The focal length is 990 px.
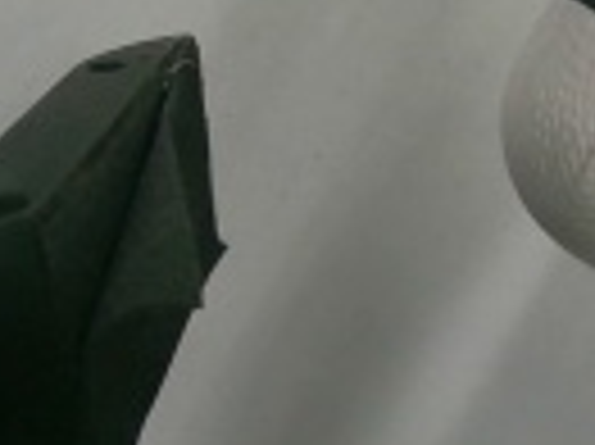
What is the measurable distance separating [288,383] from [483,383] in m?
0.031

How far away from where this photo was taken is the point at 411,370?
6.13 inches

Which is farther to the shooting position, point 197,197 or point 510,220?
point 510,220

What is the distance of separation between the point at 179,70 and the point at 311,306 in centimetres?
6.0

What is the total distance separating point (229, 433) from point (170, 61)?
0.236 feet

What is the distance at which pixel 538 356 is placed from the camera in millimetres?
156

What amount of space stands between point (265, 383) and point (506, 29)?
6.6 cm

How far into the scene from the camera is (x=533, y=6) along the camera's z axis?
148 millimetres

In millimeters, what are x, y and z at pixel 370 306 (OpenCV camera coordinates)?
(12, 13, 154)

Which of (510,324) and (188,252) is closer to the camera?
(188,252)

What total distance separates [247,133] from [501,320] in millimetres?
49

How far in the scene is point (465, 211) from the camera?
152 mm

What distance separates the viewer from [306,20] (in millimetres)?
147

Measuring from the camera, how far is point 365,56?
0.148 meters

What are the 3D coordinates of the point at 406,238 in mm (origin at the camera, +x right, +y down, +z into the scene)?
(17, 2, 153)

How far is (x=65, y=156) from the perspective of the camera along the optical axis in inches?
3.34

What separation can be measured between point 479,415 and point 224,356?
4.1cm

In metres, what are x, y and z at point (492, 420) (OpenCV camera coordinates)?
(0.032, 0.032, 0.157)

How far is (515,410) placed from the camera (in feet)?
0.515

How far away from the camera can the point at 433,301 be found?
15.4 centimetres

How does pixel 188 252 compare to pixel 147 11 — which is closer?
pixel 188 252
